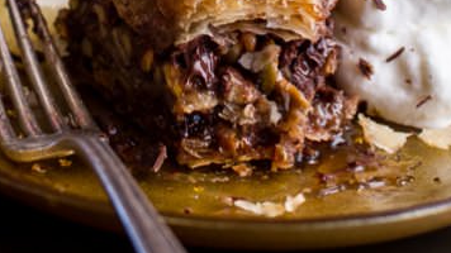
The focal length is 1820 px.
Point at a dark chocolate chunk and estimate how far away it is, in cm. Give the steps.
Location: (200, 62)
Edges: (199, 36), (203, 87)
Size in pixels = √((203 − 199)² + (87 − 36)²) = 51 px
Real size ≈ 1.3 cm
Depth = focal length × real size / size in pixels = 1820 × 1.3 / 51 = 46.4 cm
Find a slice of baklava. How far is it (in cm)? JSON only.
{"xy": [212, 8], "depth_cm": 43.9}
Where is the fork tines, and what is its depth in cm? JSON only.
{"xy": [34, 80], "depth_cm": 47.3}
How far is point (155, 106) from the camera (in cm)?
46.3
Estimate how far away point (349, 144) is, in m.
0.465
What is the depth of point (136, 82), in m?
0.469
